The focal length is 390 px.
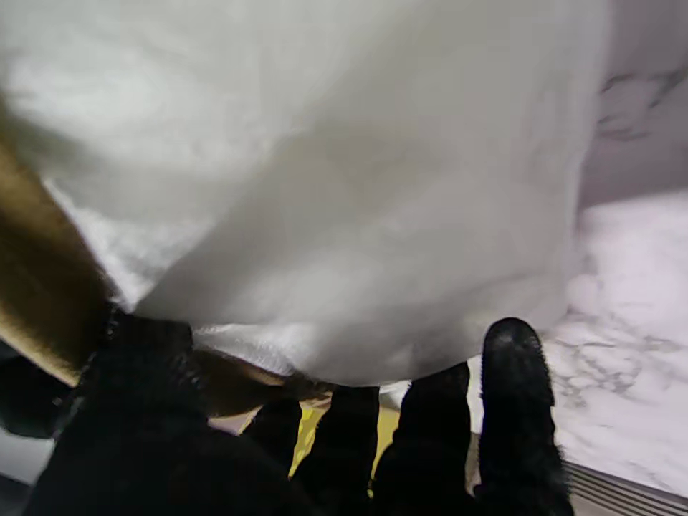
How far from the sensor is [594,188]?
0.15 m

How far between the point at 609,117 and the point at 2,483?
5521mm

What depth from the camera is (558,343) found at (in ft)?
0.82

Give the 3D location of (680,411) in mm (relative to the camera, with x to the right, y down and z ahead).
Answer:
(208, 95, 250)

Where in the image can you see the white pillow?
(326, 180)

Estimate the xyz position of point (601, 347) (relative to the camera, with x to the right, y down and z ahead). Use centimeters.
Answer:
(14.8, 5.2, 23.3)

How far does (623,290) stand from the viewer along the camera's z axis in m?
0.19

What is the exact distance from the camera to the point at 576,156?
0.14 meters

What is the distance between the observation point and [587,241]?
174 millimetres

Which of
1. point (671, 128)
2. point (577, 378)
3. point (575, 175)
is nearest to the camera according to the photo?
point (671, 128)

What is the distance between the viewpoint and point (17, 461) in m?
3.76

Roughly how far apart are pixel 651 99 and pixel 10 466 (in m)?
5.58

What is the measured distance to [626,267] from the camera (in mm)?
176

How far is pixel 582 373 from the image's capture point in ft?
0.88

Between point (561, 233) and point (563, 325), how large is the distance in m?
0.09

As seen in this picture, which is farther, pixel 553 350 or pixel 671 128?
pixel 553 350

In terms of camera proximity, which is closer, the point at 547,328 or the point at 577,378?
the point at 547,328

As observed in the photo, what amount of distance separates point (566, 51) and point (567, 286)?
0.445 ft
